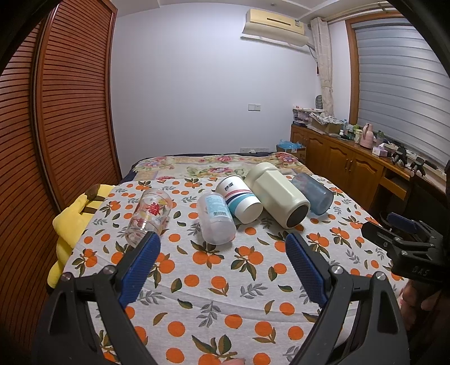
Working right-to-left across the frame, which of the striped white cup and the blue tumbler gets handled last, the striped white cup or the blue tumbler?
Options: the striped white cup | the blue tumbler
the striped white cup
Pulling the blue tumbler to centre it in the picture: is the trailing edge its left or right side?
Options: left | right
right
